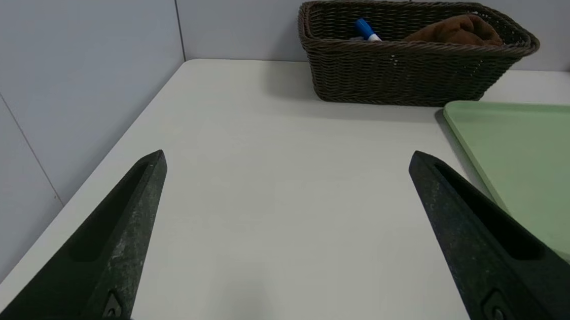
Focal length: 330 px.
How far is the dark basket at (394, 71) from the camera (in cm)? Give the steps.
Real size ≈ 26.8 cm
Edge pixels: (305, 51), (525, 55)
Size in pixels = √((525 - 305)² + (55 - 51)²) = 220 px
Distance = focal length · real size / size in pixels = 330 · 26.8 / 220 = 40.2 cm
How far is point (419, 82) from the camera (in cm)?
45.1
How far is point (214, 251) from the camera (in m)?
0.283
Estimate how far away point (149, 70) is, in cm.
50.5
